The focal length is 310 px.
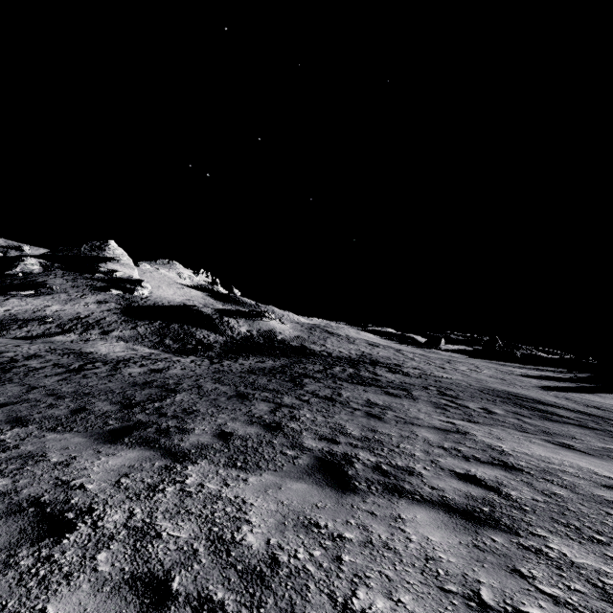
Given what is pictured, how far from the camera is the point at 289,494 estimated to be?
11.7 ft

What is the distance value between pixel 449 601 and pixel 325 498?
171 cm

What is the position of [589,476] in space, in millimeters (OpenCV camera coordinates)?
(4339, 2607, 4699)

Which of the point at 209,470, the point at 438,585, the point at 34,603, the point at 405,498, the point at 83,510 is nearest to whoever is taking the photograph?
the point at 34,603

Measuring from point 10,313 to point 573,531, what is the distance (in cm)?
4226

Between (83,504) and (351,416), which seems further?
(351,416)

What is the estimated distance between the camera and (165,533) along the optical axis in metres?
2.60

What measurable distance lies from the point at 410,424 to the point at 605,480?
3529mm

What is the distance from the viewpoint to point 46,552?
2.26 meters

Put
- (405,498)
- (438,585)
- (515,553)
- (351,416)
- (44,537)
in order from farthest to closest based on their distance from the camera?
(351,416), (405,498), (515,553), (44,537), (438,585)

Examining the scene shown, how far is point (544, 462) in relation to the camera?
5.23 meters

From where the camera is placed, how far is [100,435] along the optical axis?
571 cm

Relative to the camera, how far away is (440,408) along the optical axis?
10117mm

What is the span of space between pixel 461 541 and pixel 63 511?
12.0ft

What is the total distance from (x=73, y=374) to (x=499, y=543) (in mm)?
14197

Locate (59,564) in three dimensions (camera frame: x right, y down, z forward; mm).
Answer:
(-1718, 1798, 2135)

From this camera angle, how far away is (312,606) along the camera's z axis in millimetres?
1894

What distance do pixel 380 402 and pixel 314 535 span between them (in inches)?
316

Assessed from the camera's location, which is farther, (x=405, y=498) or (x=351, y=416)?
(x=351, y=416)

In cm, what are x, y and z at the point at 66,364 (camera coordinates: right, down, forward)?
(-1120, 271, 1431)

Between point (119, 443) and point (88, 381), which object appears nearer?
point (119, 443)

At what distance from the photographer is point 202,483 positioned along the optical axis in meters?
3.76

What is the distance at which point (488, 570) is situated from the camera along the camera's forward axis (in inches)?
92.6
